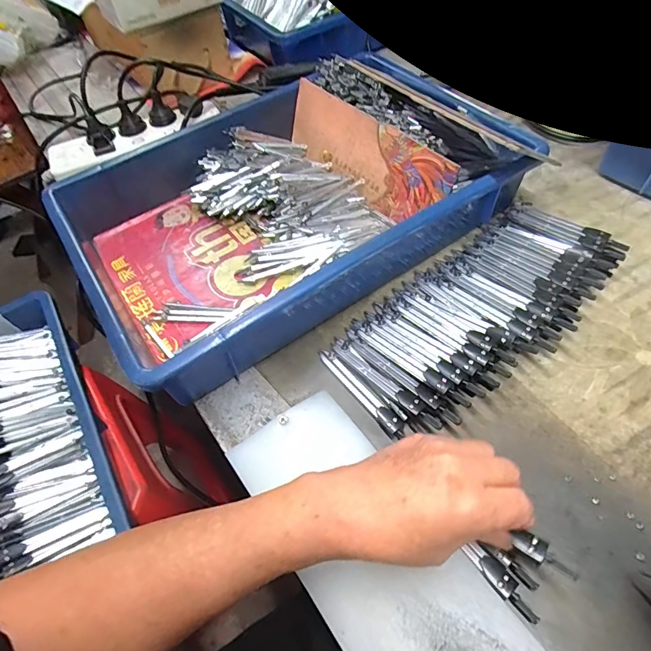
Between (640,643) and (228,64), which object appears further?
(228,64)

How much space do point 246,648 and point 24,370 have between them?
40.7 centimetres

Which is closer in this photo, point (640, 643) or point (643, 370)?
point (640, 643)

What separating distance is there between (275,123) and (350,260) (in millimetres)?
256

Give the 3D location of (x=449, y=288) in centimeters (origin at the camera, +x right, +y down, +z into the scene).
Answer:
(11.3, -3.4, 39.1)

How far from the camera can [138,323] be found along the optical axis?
40.4 cm

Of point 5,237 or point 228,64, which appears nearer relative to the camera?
point 228,64

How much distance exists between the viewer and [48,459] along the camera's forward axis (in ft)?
1.49

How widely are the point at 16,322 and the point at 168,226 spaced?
278mm

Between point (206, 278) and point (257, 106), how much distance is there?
0.685 feet

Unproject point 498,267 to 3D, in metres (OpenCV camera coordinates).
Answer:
(0.159, -0.053, 0.393)

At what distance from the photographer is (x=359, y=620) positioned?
0.854 feet

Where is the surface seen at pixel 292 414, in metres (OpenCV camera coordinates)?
(-0.026, 0.071, 0.342)

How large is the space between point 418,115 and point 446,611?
42.0 cm

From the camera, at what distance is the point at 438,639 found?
0.25 meters

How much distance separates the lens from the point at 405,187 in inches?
16.87

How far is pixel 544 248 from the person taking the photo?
39.7 centimetres

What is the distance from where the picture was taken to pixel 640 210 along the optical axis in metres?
0.44

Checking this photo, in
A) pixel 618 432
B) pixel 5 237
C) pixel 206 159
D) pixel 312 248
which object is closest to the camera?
pixel 618 432

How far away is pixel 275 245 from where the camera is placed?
1.427 ft

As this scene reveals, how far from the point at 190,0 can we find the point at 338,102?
292mm

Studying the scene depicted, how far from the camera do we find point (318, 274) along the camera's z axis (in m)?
0.34

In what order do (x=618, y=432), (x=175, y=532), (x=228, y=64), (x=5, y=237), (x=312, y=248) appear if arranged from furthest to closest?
(x=5, y=237)
(x=228, y=64)
(x=312, y=248)
(x=618, y=432)
(x=175, y=532)
